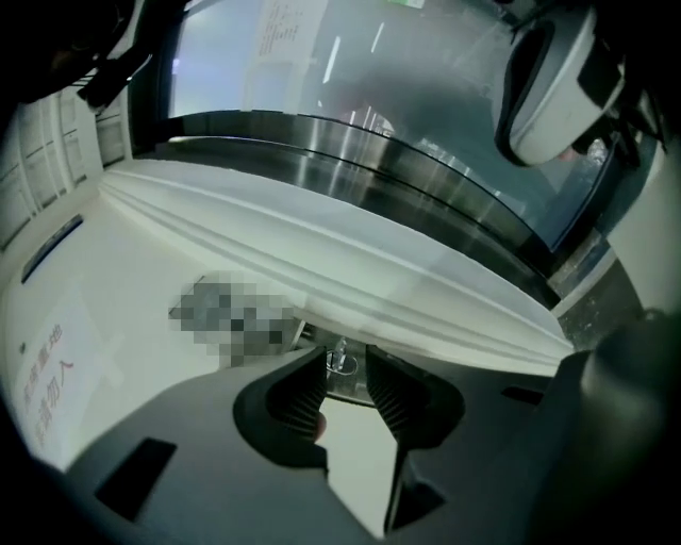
Out of the point at [226, 243] and the spot @ [342, 358], which is closer in? Answer in a sentence.
Between the spot @ [342, 358] and the point at [226, 243], the nearer to the camera turns out to be the spot @ [342, 358].
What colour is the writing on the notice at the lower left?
The writing is red.
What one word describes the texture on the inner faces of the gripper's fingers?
Ridged
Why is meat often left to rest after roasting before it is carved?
Resting helps the meat keep its juices when it is cut.
Report the point-to-point distance between the spot @ [342, 358] and the point at [219, 296]. Answer in a sentence.
The straight-line distance between the spot @ [342, 358] and the point at [219, 296] is 16.3 cm.
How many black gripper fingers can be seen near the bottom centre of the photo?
There are two black gripper fingers.
